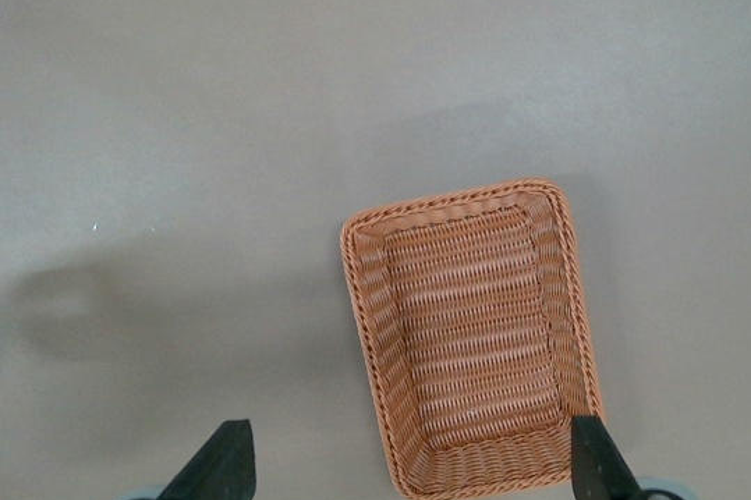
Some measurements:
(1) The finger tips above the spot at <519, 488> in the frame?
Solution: yes
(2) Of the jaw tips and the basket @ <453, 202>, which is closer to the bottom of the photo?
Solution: the jaw tips
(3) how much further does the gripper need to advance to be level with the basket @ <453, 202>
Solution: 41.9 cm
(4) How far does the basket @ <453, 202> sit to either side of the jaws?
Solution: 1.9 cm right
